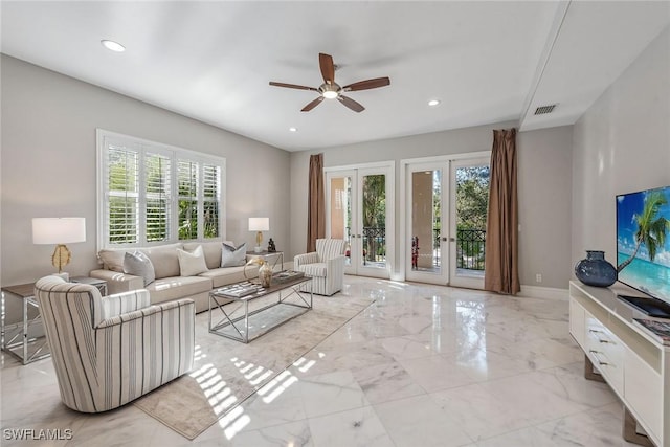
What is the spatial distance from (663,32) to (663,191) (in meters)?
1.28

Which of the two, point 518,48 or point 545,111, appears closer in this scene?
point 518,48

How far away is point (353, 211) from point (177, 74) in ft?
12.9

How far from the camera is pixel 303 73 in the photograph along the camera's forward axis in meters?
3.11

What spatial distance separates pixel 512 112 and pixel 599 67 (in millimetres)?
1658

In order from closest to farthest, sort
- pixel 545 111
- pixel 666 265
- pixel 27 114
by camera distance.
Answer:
pixel 666 265 → pixel 27 114 → pixel 545 111

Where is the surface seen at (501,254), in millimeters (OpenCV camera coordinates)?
(2735, 514, 4625)

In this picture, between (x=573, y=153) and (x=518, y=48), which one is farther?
(x=573, y=153)

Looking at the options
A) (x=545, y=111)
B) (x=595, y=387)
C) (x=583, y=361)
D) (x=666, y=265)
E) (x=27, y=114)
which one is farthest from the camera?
(x=545, y=111)

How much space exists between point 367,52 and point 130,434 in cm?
341

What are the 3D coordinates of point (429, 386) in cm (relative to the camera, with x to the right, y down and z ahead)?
(71, 123, 213)

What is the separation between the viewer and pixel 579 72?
9.00 feet

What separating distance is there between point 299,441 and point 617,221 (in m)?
3.08

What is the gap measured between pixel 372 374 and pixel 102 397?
1842mm

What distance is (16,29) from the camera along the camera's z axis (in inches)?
96.2

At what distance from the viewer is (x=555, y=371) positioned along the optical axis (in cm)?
234

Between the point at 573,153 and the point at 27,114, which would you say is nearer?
the point at 27,114

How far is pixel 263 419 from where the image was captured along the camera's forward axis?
178cm

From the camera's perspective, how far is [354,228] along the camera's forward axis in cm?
611

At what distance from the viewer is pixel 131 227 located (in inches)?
152

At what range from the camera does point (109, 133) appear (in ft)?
11.8

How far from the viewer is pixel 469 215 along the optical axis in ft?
16.4

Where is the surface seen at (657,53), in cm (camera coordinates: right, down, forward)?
(244, -128, 213)
